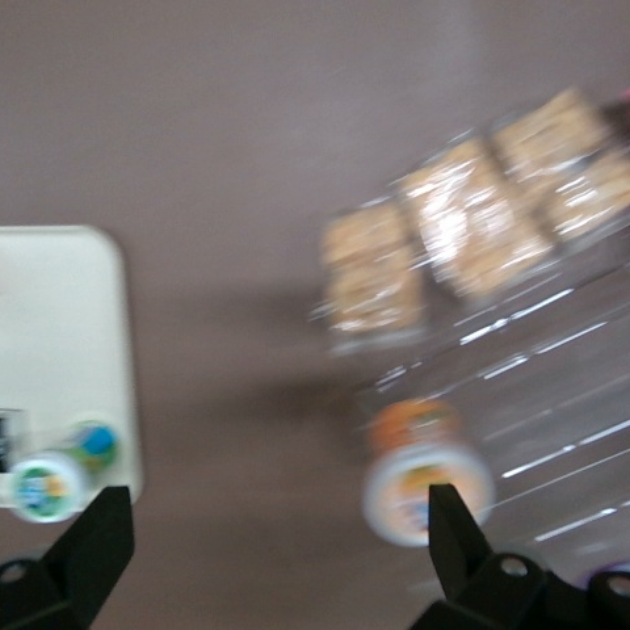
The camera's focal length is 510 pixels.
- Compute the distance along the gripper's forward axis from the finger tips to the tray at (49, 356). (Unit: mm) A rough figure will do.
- about 301 mm
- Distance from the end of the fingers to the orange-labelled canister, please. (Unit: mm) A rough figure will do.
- about 130 mm
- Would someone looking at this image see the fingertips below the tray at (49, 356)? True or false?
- true
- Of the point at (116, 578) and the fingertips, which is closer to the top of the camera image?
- the fingertips
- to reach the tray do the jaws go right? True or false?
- false
